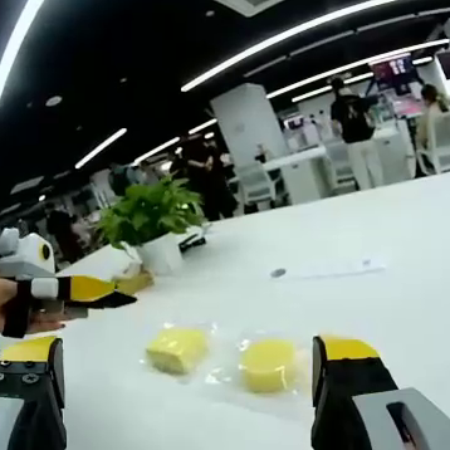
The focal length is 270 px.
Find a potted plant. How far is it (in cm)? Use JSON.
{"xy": [143, 221], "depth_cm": 78.9}
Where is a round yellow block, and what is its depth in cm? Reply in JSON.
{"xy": [269, 360], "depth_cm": 29.6}
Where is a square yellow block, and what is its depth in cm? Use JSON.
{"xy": [177, 348], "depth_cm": 39.5}
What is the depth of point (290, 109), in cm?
559.5
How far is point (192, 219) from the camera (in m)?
0.930
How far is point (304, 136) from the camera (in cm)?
516.5
